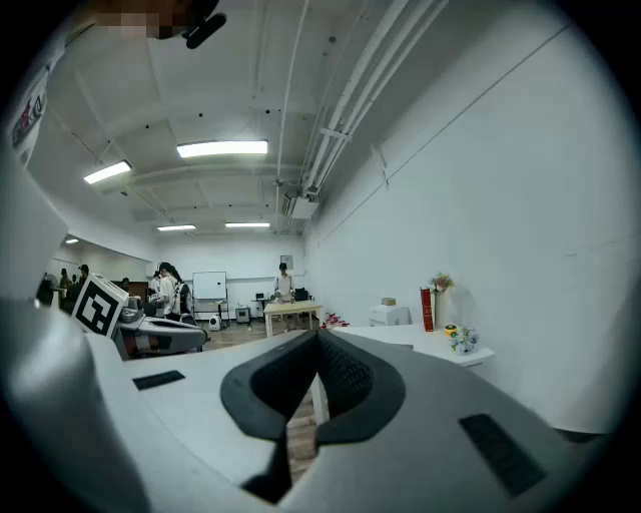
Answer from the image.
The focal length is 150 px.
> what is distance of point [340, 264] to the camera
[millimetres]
2856 millimetres
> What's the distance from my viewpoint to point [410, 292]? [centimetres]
129.6 centimetres
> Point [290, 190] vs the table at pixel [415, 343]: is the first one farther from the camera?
yes
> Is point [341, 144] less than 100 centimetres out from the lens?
no
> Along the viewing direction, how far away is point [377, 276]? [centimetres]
180.0 centimetres
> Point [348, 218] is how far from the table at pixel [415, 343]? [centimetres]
211.5 centimetres
